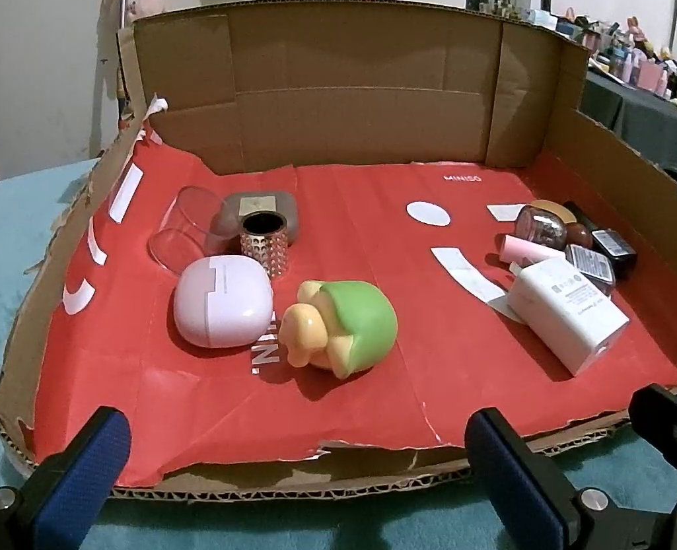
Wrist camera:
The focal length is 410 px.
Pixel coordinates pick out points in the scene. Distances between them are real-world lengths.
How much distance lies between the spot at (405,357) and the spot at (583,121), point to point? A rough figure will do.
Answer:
About 269 mm.
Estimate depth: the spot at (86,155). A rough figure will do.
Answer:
About 1201 mm.
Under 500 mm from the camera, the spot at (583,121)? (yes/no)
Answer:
Yes.
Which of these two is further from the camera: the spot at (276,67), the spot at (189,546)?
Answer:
The spot at (276,67).
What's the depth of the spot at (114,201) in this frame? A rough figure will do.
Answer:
About 203 mm.
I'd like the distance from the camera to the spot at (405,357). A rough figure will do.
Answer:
About 183 mm.
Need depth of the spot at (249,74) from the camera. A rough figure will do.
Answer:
About 269 mm.
